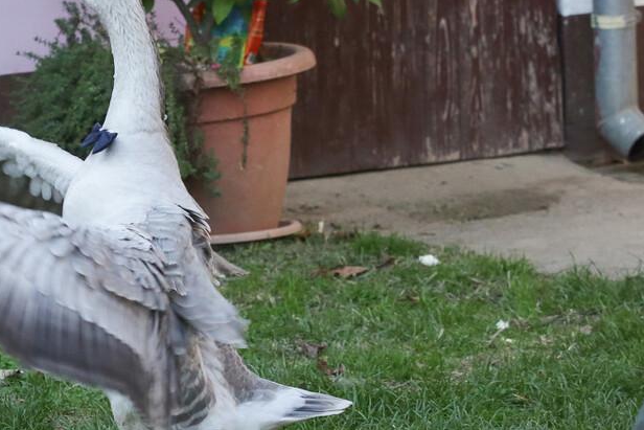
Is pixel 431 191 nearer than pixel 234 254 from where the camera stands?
No

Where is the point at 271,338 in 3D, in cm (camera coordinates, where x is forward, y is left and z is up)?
(510, 18, -44)

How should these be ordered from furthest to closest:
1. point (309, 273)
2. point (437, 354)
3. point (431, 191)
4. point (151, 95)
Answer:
point (431, 191) > point (309, 273) > point (437, 354) > point (151, 95)

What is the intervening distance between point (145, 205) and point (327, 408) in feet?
2.23

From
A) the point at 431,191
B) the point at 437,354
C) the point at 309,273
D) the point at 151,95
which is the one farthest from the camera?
the point at 431,191

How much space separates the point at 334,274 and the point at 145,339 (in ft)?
8.87

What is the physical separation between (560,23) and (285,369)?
369cm

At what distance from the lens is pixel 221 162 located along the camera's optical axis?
20.2ft

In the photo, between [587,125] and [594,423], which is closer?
[594,423]

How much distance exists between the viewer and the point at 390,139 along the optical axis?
7.74 m

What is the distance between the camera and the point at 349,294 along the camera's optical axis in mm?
5566

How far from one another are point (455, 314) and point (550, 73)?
2.93 metres

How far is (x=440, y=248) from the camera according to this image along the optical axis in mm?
6234

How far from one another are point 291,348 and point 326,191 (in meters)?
2.48

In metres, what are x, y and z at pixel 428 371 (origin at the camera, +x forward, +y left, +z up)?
(4.71, -0.35, -0.52)

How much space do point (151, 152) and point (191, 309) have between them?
53 centimetres

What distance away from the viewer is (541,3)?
7774 millimetres

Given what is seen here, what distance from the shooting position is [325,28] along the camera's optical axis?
7437 mm

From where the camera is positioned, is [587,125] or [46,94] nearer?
[46,94]

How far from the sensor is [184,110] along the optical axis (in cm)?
602

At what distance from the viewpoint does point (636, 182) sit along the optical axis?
739cm

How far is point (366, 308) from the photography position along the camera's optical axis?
5405mm

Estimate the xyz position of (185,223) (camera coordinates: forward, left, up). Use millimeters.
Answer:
(3427, 328, -20)
